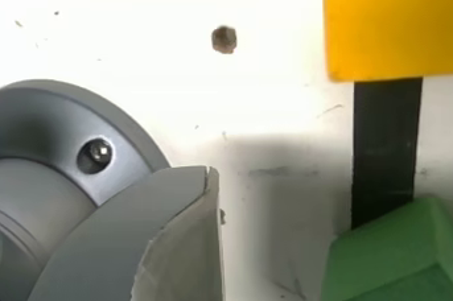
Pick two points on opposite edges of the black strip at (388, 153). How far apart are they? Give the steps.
Physical size ~ 2.0 cm
Endpoints: (353, 153), (417, 154)
Apparent size = sqrt((417 - 353)**2 + (154 - 153)**2) = 64 px
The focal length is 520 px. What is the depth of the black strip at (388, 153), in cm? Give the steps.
Depth = focal length * physical size / apparent size = 520 * 2.0 / 64 = 16.2 cm
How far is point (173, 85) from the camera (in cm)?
17.9
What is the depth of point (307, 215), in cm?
19.0
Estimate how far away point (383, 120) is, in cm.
16.3
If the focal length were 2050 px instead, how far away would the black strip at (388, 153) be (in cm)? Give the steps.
Depth = focal length * physical size / apparent size = 2050 * 2.0 / 64 = 64.1 cm
